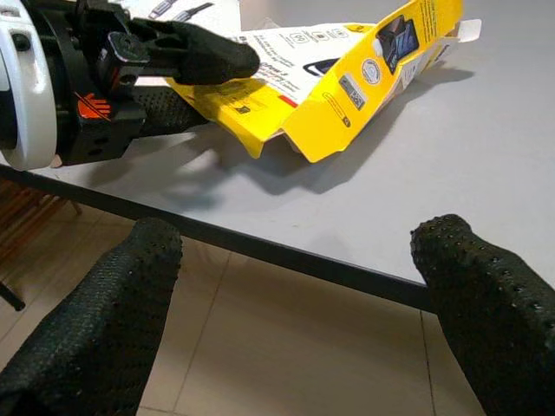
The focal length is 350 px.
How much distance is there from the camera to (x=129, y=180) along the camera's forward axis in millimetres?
207

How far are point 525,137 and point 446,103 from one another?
5.3 centimetres

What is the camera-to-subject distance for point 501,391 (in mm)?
65

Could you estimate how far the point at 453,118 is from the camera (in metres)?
0.214

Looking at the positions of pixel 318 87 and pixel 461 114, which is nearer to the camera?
pixel 318 87

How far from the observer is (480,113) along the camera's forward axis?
0.213 meters

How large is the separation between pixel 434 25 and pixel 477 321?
21.3cm

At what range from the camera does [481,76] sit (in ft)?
0.815

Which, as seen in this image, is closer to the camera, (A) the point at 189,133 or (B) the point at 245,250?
(B) the point at 245,250

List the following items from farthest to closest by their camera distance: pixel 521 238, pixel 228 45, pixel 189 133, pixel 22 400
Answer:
pixel 189 133 > pixel 228 45 > pixel 521 238 > pixel 22 400

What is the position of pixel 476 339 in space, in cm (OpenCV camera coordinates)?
(4.1, 2.8, 7.3)

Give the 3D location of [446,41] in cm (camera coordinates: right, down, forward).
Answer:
(11.5, -11.1, 23.9)

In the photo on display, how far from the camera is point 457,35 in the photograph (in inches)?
9.70

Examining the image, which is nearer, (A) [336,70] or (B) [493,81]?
(A) [336,70]

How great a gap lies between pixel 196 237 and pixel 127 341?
0.118 metres

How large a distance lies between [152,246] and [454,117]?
20.1 centimetres

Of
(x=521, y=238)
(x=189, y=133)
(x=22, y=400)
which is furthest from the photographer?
(x=189, y=133)

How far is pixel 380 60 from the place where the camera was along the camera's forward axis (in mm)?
197

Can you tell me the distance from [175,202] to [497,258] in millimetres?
154

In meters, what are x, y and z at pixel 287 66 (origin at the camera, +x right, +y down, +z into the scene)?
(0.006, -0.089, 0.226)

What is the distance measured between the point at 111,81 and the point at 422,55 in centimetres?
18.8

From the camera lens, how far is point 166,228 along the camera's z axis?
91mm

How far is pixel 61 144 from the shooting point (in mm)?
137
